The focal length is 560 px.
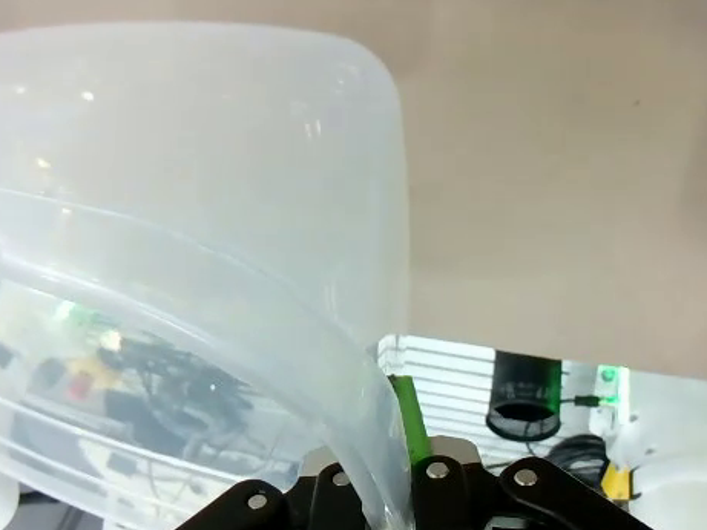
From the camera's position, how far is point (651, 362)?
14.62 inches

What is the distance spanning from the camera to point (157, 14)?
0.274m

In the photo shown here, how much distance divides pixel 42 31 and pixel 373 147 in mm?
222

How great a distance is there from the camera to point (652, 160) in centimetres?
26.6

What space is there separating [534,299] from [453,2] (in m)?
0.204

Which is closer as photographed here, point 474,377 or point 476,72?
point 476,72

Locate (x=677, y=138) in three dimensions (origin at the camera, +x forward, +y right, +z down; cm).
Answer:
(25.2, 16.8, -6.8)

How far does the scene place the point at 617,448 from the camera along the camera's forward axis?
513mm

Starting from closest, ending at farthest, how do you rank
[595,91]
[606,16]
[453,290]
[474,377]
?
[606,16]
[595,91]
[453,290]
[474,377]

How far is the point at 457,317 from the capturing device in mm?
392

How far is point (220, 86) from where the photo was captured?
0.272 m

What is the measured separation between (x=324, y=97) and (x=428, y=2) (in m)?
0.071

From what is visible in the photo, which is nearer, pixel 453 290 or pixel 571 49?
pixel 571 49

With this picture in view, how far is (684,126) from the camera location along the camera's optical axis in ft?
0.808

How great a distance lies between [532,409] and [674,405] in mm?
152

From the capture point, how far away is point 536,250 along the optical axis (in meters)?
0.331

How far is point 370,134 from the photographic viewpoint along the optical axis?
0.935 ft

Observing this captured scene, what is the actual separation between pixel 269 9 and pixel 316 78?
0.147ft

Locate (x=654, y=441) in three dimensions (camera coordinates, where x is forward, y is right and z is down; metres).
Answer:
(0.458, 0.285, 0.166)

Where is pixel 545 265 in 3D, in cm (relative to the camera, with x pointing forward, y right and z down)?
(33.7, 12.0, 0.0)

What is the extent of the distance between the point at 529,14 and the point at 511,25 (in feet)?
0.035

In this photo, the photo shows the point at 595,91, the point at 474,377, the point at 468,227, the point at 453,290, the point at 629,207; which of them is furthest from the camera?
the point at 474,377
